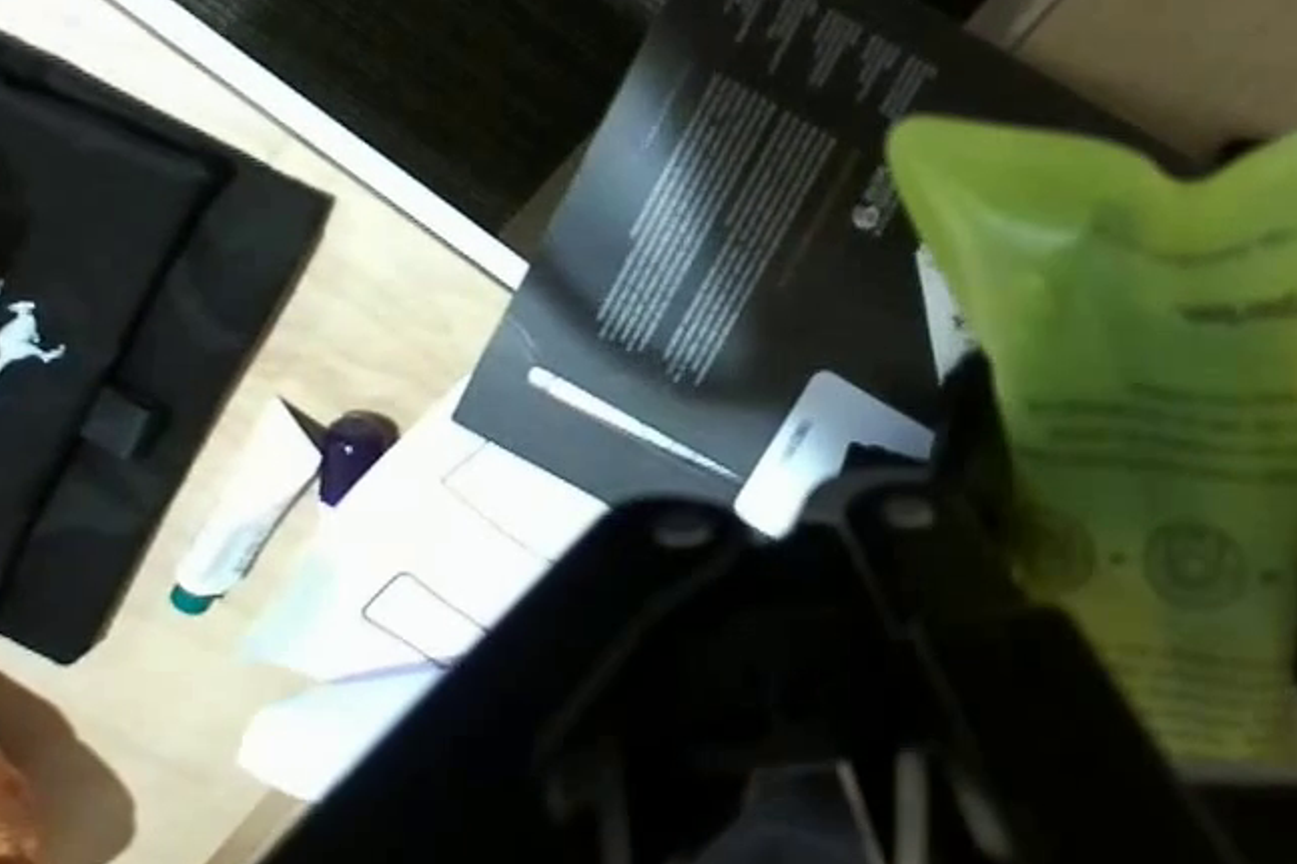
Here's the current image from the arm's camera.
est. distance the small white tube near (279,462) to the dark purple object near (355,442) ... 0.02 metres
